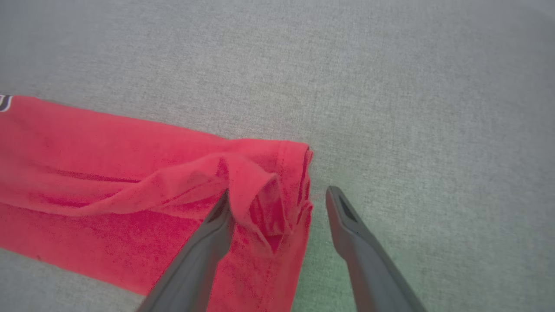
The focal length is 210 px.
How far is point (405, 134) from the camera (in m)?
0.152
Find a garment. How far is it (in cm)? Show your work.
Position in the image: (114, 180)
Opposite edges: (133, 290), (161, 124)
Size in pixels = √((161 - 133)² + (290 - 124)²) = 168 px
Real size ≈ 10.5 cm
Distance from the camera = focal length × real size / size in pixels = 210 × 10.5 / 168 = 13.1 cm
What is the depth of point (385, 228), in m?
0.129
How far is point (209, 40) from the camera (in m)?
0.189
